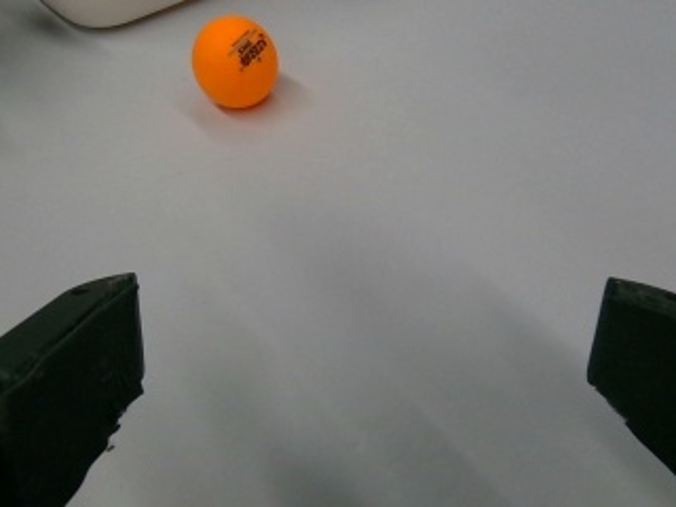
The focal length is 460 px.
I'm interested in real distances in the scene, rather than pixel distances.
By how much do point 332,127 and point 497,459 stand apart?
0.152m

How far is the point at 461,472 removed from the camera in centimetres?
12.5

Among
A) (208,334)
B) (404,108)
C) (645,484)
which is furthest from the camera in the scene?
(404,108)

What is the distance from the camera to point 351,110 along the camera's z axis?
22.3 centimetres

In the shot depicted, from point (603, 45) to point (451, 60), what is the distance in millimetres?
83

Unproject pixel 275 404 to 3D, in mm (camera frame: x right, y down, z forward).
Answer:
(-19, 45, 137)

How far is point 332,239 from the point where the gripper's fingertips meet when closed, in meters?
0.063

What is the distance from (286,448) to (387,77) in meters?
0.188

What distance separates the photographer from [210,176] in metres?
0.197

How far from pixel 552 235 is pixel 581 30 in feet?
0.518

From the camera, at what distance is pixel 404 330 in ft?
0.495

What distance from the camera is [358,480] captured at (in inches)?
4.88

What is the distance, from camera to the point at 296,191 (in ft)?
0.625

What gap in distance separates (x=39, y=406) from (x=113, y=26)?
29.9cm

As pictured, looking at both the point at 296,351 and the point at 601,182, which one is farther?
the point at 601,182

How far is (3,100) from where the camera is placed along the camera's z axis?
234 mm

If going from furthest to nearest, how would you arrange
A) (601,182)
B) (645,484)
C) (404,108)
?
(404,108), (601,182), (645,484)

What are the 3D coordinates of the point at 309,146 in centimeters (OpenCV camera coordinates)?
(-1.3, -4.8, 20.8)

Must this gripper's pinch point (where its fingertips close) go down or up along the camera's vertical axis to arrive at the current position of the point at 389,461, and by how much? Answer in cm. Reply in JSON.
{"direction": "down", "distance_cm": 5.1}

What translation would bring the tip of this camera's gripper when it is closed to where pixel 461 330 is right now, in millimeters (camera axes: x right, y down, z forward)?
(36, 19, 38)

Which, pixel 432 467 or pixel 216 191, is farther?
pixel 216 191

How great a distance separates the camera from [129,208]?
0.187 metres

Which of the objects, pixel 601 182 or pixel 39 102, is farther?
pixel 39 102

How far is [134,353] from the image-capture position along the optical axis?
0.069m

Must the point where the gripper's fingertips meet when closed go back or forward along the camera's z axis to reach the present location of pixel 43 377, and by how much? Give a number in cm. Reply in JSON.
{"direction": "back", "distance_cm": 6.3}

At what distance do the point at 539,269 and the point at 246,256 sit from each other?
0.105 m

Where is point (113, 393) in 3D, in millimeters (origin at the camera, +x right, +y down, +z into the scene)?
(-32, 20, 63)
